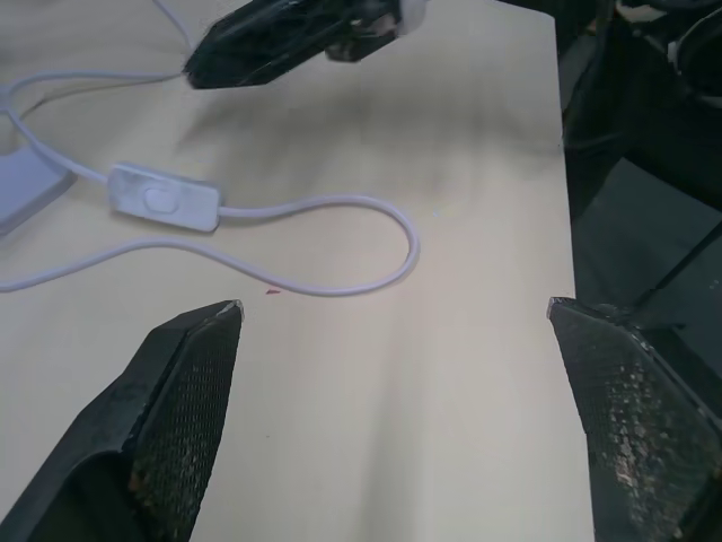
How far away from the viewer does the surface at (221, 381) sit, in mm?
88 mm.
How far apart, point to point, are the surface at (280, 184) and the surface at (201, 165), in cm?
5.0 cm.
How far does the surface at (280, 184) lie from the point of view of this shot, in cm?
27.3 cm.
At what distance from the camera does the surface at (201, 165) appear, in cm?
27.2 cm.
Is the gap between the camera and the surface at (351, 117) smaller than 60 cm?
Yes.
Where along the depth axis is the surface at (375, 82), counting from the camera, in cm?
36.2 cm.
